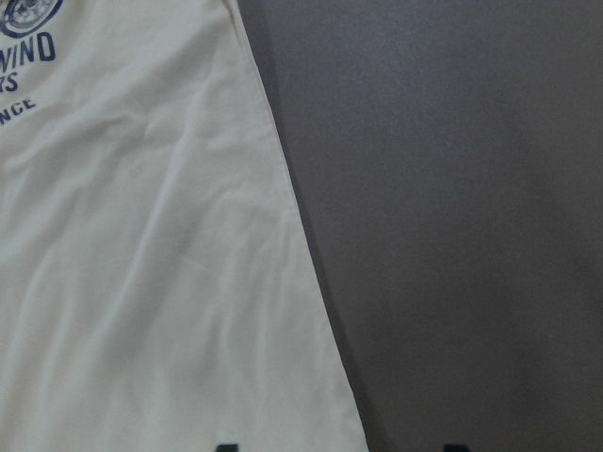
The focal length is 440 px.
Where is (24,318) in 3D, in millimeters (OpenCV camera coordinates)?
(-132, 45, 206)

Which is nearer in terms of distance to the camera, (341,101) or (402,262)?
(402,262)

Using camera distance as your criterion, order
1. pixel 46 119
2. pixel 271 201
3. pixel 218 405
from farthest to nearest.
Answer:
1. pixel 46 119
2. pixel 271 201
3. pixel 218 405

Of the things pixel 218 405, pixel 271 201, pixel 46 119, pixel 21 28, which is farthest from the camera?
pixel 21 28

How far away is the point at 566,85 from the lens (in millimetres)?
202

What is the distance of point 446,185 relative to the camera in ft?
0.647

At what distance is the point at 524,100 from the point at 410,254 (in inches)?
3.59

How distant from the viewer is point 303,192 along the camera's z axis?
0.206m

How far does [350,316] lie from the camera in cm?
18.8

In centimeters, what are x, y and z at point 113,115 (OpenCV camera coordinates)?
(-9.9, -5.7, 22.8)

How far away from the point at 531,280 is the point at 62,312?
210 millimetres

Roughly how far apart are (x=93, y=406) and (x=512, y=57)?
250 millimetres

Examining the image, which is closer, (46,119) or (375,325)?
(375,325)

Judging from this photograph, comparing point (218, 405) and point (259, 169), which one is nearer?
point (218, 405)

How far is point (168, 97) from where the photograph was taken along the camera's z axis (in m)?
0.227

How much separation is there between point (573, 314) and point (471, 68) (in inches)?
4.75

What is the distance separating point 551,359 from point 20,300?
0.238 meters

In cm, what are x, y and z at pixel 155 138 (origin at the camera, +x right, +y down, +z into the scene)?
(-7.4, -4.4, 22.1)

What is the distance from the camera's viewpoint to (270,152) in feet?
0.698

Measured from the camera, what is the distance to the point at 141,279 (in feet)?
0.663

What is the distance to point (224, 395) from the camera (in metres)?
0.184

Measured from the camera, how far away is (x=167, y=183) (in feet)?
0.701

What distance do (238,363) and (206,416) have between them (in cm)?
2.5
